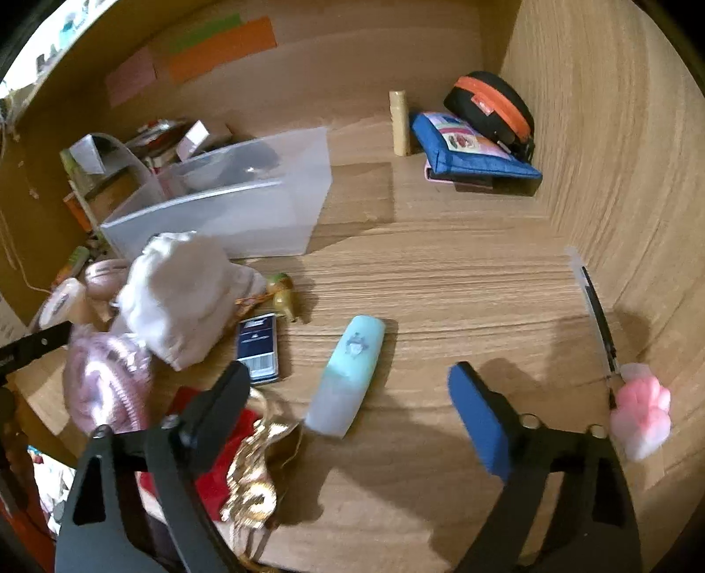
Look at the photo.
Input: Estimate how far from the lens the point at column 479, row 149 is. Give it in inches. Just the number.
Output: 9.1
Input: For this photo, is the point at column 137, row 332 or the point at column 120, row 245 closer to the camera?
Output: point at column 137, row 332
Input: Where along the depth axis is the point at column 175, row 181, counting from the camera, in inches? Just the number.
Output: 13.0
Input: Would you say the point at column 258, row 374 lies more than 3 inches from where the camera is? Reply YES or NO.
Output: YES
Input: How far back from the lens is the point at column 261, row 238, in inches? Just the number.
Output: 8.6
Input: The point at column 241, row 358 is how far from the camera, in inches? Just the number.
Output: 6.1
